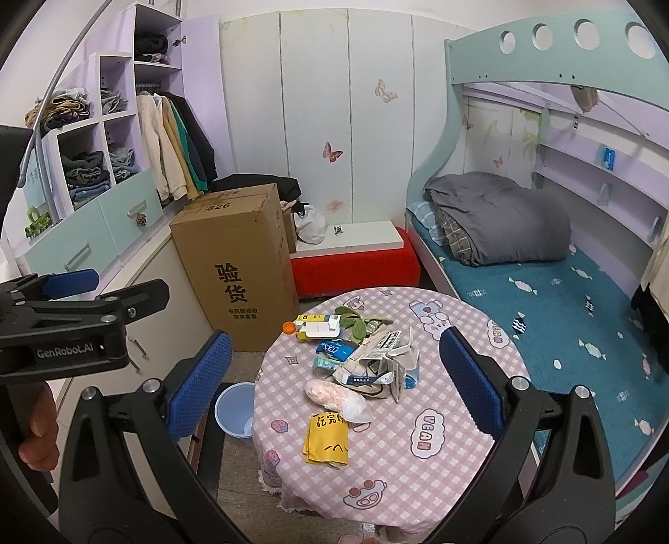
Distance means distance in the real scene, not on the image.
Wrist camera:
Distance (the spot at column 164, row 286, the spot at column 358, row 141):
1.53 m
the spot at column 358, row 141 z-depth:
1.45 m
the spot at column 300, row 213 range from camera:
1.49 m
